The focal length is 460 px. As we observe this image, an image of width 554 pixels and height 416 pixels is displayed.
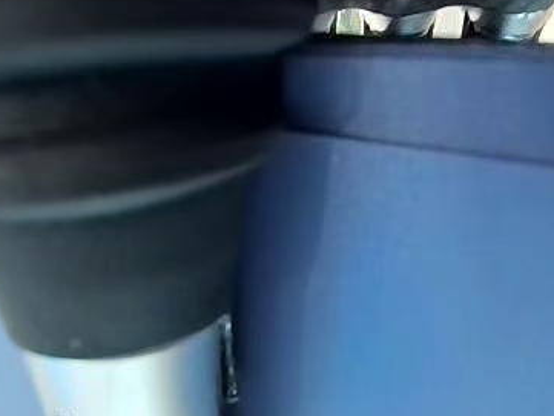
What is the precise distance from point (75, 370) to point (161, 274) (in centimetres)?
2.4

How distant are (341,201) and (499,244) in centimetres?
2.2

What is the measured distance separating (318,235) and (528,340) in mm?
34

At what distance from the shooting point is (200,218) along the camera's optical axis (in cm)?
6.6

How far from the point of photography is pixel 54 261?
0.221 ft

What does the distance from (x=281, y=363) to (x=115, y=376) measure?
28 millimetres

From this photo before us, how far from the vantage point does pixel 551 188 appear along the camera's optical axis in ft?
0.195

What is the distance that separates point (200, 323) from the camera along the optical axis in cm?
7.4

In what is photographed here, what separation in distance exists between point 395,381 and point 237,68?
5.0 centimetres

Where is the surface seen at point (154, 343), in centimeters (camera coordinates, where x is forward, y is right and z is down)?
(7.5, -2.0, 2.2)

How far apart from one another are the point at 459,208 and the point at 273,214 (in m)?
0.027

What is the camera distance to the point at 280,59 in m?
0.065

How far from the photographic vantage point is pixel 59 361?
7.5 cm

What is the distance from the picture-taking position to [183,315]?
73 mm

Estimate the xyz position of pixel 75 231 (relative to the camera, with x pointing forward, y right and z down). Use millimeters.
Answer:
(66, -28, 3)

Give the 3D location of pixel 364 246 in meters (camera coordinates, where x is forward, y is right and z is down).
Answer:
(0.064, 0.012, 0.005)

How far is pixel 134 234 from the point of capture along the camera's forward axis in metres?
0.067

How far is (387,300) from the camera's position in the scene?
0.064m
